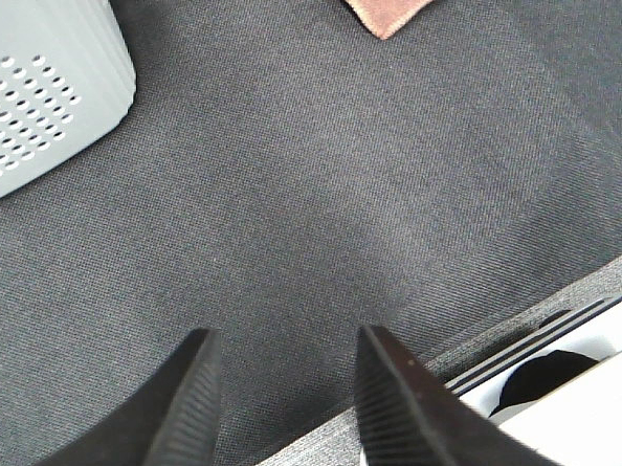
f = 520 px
Input: In this image, is the grey cloth at (306, 178) less than 10 in from the tips of the fingers? Reply YES or NO.
Output: YES
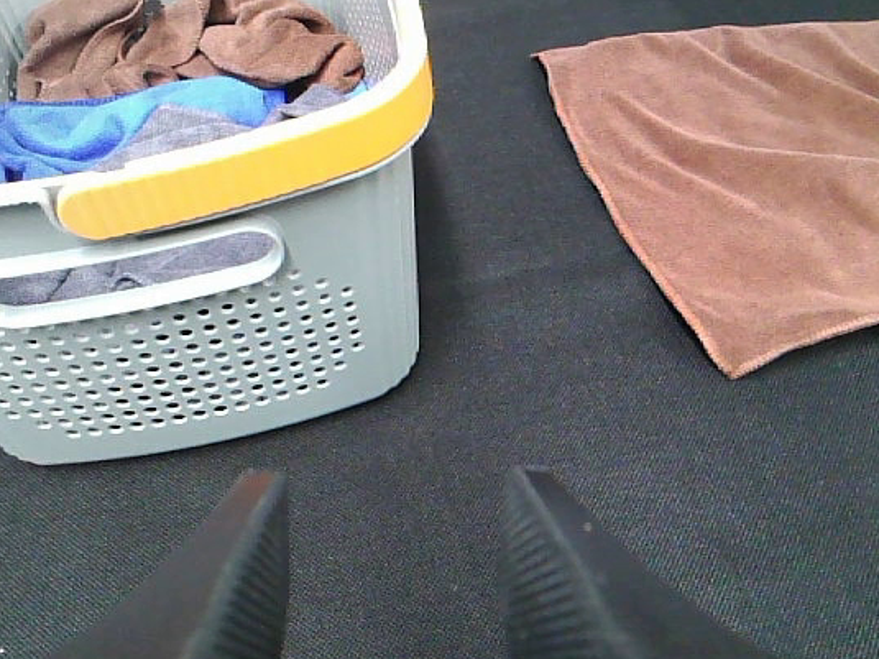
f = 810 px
Input: In this image, is the grey cloth at (51, 285) less than 5 in from the tips of the fingers? Reply YES or NO.
Output: NO
